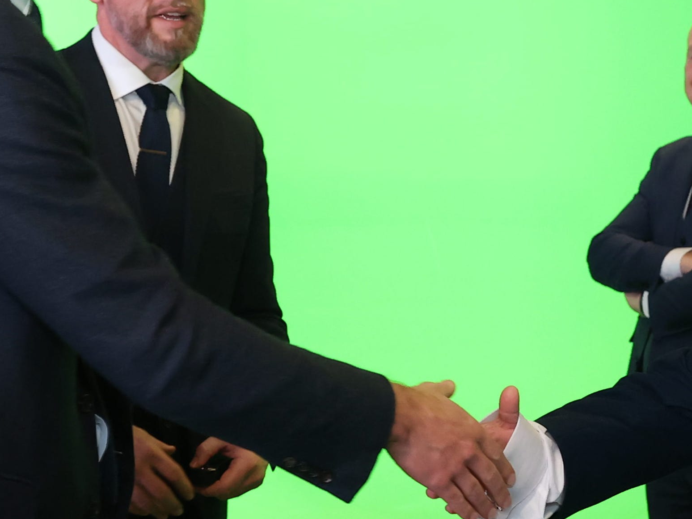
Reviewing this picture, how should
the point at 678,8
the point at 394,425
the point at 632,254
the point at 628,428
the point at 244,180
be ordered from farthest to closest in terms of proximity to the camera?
the point at 678,8 > the point at 632,254 > the point at 244,180 > the point at 628,428 > the point at 394,425

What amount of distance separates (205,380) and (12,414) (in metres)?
0.21

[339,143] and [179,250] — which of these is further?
[339,143]

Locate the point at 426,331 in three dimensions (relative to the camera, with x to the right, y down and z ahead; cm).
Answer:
(37, 33, 702)

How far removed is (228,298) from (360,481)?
3.21 feet

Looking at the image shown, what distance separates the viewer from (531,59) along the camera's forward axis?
22.2ft

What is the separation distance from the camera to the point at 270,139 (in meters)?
6.88

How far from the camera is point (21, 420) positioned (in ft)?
5.18

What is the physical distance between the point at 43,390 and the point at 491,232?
5.40 meters

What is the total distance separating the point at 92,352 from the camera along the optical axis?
1601 mm

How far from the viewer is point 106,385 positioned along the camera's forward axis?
1880 millimetres

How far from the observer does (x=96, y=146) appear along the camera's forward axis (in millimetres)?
2532

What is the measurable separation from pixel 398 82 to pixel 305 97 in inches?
17.4

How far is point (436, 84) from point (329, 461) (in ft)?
17.6

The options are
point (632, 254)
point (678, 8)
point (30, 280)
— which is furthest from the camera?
point (678, 8)

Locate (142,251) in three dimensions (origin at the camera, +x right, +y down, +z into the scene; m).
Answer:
(-0.22, -0.01, 1.66)

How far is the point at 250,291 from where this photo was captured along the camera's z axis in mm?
2806

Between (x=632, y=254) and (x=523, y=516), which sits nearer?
(x=523, y=516)

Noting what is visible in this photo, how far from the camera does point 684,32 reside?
5.98 meters

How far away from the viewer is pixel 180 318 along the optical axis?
1661 millimetres

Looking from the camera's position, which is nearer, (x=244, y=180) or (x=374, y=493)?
(x=244, y=180)

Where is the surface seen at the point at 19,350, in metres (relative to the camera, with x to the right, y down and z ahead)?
(-0.33, 0.09, 1.59)

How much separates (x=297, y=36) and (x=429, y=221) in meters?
1.02
